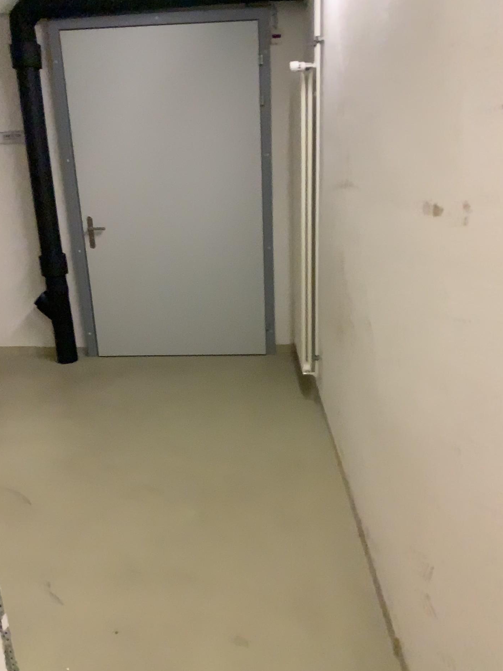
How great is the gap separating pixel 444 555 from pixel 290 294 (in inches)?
122

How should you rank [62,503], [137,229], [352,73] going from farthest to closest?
[137,229], [62,503], [352,73]

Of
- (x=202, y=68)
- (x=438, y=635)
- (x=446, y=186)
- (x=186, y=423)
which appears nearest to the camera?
(x=446, y=186)

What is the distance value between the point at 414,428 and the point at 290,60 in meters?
3.11

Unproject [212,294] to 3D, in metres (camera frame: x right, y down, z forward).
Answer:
(-0.29, -0.32, 4.29)

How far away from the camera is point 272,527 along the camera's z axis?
2355 millimetres

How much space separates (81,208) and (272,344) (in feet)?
5.81

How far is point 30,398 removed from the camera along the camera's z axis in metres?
3.76

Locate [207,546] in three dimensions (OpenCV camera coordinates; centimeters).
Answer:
(-17, 84, 225)

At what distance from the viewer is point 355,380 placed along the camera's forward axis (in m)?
2.35

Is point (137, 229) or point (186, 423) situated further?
point (137, 229)

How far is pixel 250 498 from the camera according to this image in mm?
2569

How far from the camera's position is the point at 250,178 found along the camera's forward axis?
4.03m

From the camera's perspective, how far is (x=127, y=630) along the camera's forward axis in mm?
1852

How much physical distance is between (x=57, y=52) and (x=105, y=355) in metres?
2.20

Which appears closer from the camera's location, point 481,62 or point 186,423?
point 481,62

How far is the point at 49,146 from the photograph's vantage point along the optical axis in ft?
13.1

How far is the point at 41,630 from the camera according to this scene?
6.08 feet

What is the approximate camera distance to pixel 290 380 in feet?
12.9

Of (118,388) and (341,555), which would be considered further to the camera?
(118,388)

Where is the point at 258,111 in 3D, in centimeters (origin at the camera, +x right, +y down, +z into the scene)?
(5, -155, 388)

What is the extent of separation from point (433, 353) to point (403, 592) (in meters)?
0.80

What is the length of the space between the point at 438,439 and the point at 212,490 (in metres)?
1.55
